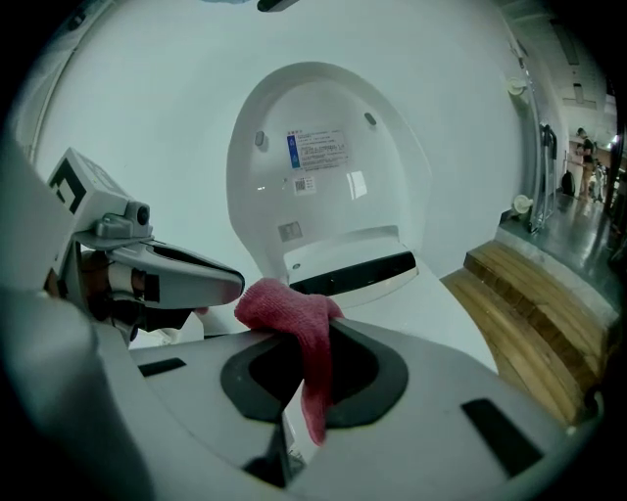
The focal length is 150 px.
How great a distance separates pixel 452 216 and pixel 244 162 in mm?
821

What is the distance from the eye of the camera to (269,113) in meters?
0.27

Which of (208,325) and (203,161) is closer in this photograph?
(203,161)

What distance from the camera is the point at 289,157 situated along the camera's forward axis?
0.31 m

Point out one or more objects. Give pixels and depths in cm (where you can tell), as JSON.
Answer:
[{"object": "cloth", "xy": [293, 318], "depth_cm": 7.4}, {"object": "wooden platform", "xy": [529, 314]}]

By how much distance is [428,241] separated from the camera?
1.891ft

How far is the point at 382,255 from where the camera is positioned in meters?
0.33

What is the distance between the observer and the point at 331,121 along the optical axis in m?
0.29

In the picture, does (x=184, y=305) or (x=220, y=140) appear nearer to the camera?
(x=184, y=305)

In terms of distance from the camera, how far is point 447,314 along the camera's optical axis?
22.5 centimetres

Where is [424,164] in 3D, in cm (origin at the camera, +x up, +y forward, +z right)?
(17.7, 25.4, 23.4)

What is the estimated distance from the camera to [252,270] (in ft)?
1.78

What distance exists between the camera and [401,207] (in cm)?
34.6

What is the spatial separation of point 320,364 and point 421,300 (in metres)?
0.29

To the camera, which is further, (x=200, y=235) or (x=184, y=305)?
(x=200, y=235)

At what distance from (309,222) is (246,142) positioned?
235 millimetres

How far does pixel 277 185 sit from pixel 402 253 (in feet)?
1.09

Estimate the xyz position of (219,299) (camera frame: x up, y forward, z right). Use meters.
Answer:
(-0.043, 0.101, -0.077)
